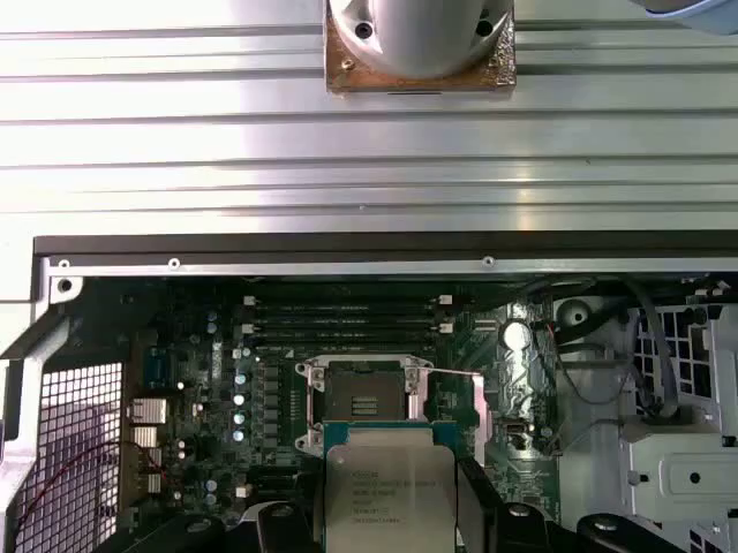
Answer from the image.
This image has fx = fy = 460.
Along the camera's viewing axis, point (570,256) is 0.197 metres out.
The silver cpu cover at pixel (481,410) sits 0.286 metres from the camera.
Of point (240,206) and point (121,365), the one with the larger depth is point (240,206).
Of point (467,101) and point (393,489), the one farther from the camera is point (467,101).
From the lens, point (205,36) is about 0.394 metres away.
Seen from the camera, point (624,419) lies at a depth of 0.349 metres.
